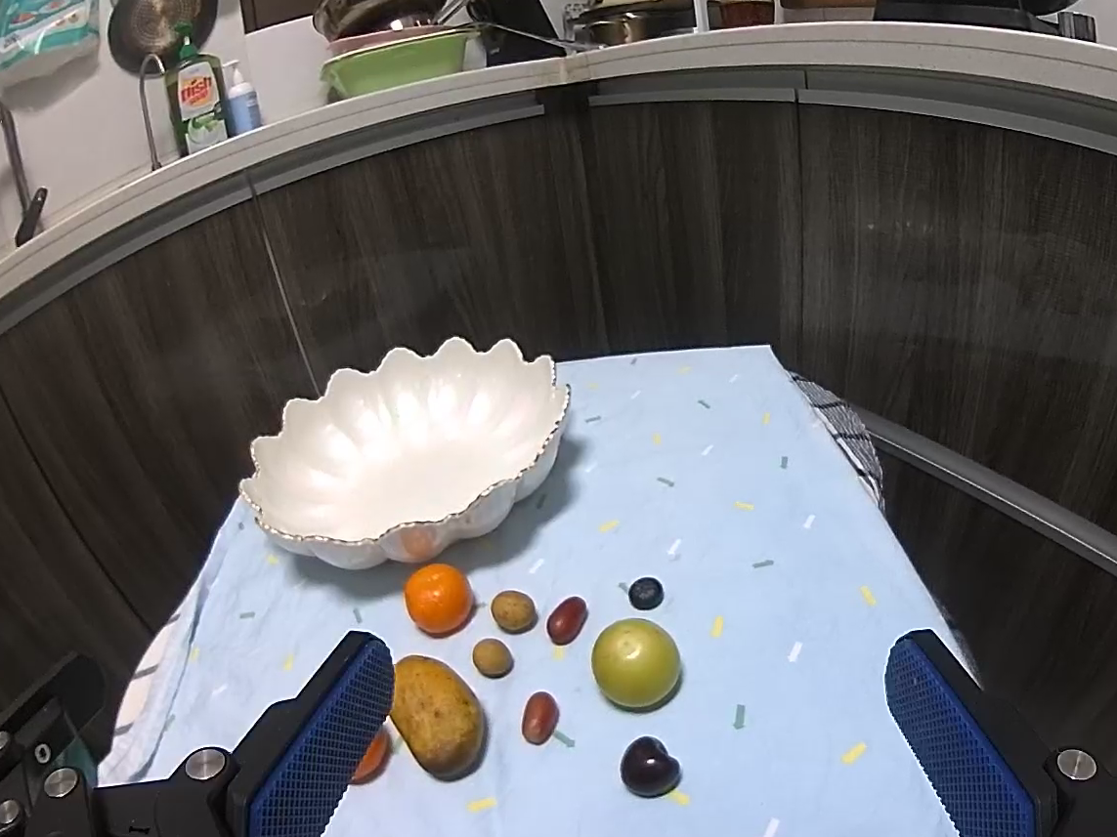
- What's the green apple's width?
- 0.046 m
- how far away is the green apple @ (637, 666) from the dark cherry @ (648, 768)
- 0.053 m
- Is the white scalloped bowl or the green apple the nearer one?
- the green apple
